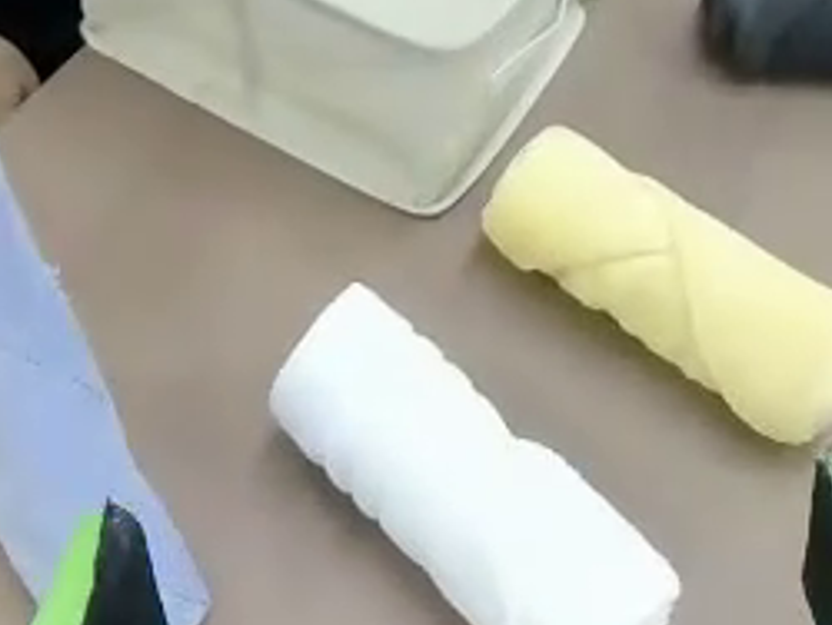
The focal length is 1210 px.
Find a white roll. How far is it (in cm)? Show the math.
Position in the image: (534, 556)
Endpoints: (409, 556), (525, 441)
Size in pixels = √((525 − 409)² + (556 − 441)²) = 163 px
Actual size ≈ 7.6 cm
Distance = focal length × actual size ÷ size in pixels = 1210 × 7.6 ÷ 163 = 56.4 cm
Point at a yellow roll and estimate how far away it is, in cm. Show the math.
Position in the image: (753, 330)
Endpoints: (643, 340), (724, 222)
Size in pixels = √((724 − 643)² + (340 − 222)²) = 143 px
Actual size ≈ 7.6 cm
Distance = focal length × actual size ÷ size in pixels = 1210 × 7.6 ÷ 143 = 64.3 cm
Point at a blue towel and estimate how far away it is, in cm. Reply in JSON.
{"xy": [21, 397], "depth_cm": 49.4}
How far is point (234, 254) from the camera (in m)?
0.688
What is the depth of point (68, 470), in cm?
50.6
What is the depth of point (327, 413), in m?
0.558
